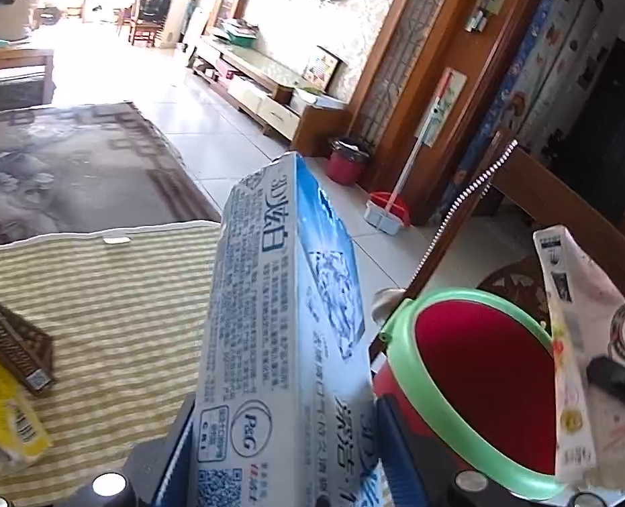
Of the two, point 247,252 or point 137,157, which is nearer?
point 247,252

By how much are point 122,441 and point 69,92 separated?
3.12 metres

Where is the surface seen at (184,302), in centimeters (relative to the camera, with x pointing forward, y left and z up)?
(35.1, 11.2, -4.2)

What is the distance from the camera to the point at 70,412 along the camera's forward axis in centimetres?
23.1

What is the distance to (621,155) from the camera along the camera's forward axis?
2.97 m

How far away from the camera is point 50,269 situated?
1.049 ft

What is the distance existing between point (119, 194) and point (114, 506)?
44.8 cm

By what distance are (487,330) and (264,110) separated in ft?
8.86

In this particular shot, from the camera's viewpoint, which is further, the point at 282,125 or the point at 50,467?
the point at 282,125

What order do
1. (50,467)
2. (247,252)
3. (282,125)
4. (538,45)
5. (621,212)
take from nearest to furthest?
(247,252) < (50,467) < (538,45) < (282,125) < (621,212)

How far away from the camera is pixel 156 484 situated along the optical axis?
0.236 ft

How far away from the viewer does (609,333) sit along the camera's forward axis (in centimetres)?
19.0

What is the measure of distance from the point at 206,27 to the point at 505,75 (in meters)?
3.24

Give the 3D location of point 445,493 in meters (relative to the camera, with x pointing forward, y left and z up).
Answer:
(0.072, -0.028, -0.049)

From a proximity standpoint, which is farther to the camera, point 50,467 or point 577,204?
point 577,204

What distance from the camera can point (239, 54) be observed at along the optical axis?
3182 millimetres

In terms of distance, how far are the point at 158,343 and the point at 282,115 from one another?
2.63 m

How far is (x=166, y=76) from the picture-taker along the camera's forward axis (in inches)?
132.94

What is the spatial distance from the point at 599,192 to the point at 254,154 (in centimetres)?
310.9

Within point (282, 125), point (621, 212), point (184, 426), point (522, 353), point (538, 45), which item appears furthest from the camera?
point (621, 212)

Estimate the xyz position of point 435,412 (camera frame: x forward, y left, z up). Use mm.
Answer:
(282, -93, -116)

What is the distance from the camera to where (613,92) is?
2.92m

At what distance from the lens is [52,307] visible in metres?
0.29
